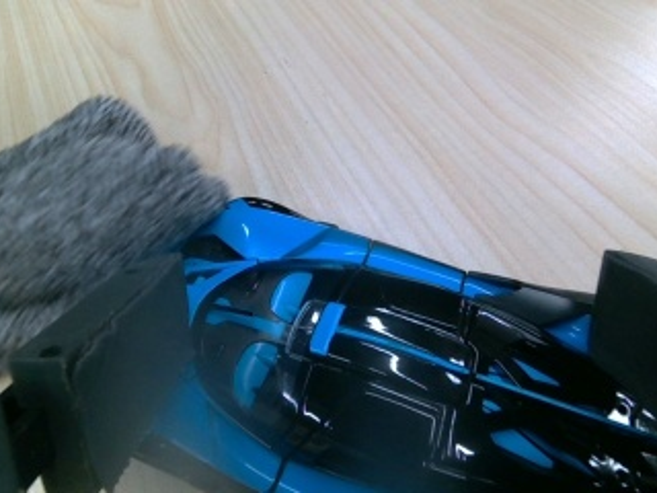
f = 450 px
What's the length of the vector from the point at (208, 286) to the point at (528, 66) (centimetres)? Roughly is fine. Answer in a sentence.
The vector from the point at (208, 286) to the point at (528, 66) has a length of 17 cm.
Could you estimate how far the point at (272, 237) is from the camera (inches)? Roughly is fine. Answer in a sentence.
From where the picture was taken, the point at (272, 237) is about 4 in away.
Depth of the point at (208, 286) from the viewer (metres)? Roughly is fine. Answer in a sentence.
The estimated depth of the point at (208, 286) from the camera is 0.11 m.
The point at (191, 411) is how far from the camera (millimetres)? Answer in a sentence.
The z-distance from the camera to the point at (191, 411) is 83 mm.
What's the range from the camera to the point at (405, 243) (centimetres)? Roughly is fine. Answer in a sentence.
In this image, the depth of the point at (405, 243) is roughly 14 cm.
